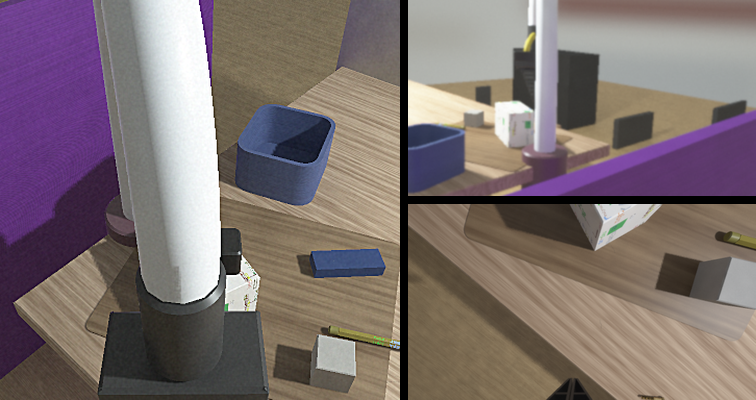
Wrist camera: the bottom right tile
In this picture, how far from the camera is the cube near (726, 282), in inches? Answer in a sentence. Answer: The depth of the cube near (726, 282) is 5.1 inches.
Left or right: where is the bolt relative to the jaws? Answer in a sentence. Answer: To center on the bolt, the arm must translate right.
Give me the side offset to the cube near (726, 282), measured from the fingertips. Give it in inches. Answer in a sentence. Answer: The left-right offset of the cube near (726, 282) with respect to the end effector is 4.9 inches right.
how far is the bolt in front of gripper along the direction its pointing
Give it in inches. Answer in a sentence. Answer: For the fingertips to be even with the bolt, the arm must advance 2.1 inches.
